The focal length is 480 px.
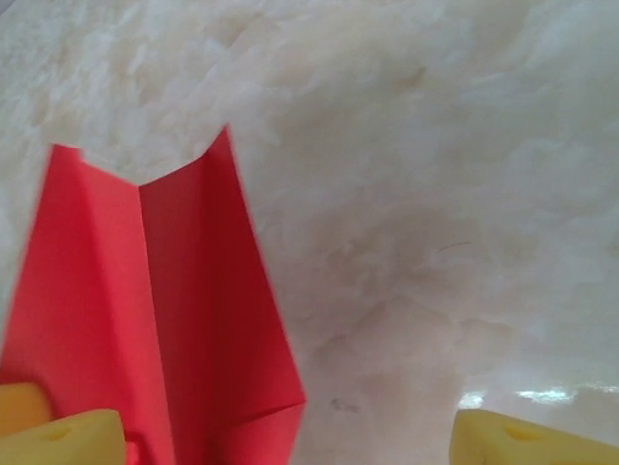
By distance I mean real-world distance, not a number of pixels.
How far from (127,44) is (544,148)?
334 mm

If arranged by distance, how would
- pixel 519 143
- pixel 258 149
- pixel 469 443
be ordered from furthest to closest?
pixel 258 149, pixel 519 143, pixel 469 443

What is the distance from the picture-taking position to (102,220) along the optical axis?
14.1 cm

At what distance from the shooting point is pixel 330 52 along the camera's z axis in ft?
0.871

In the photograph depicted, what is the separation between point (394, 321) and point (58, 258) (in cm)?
13.4

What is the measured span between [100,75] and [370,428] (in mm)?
360

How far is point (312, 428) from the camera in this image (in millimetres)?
215

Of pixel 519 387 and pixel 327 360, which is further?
pixel 327 360

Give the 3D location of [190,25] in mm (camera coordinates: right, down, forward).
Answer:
(-86, -149, 346)

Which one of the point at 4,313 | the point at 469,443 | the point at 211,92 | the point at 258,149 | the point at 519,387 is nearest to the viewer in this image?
the point at 469,443

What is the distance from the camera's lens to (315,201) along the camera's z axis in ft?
0.811

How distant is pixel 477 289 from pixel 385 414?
64mm

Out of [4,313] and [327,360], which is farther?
[4,313]

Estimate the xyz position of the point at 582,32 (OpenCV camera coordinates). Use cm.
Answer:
(10.7, -7.8, 19.6)

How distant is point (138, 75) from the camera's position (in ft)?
1.213

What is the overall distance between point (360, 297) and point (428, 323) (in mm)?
34

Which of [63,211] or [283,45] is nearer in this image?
[63,211]

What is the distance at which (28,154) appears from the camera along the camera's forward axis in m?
0.450

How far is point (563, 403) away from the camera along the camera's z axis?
6.55 inches

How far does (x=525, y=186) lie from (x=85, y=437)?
176 mm

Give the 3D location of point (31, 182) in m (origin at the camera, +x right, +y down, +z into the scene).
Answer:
(-0.258, -0.046, 0.433)

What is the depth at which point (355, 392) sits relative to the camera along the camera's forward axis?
0.685 ft

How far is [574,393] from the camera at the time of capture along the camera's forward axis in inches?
6.51
